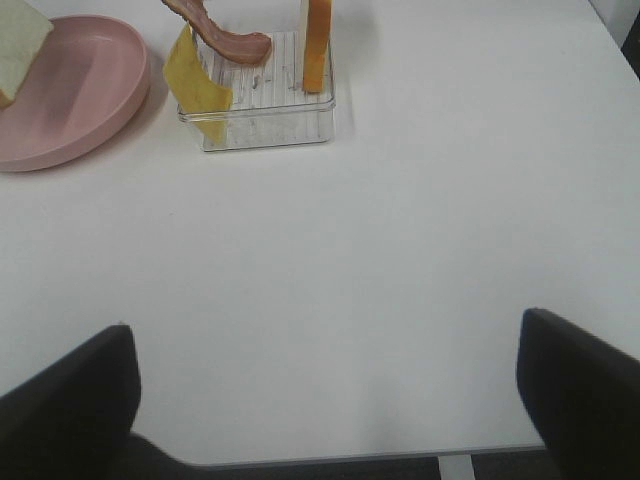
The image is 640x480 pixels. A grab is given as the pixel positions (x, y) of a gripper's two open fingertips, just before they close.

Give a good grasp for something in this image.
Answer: [[157, 91], [213, 61]]

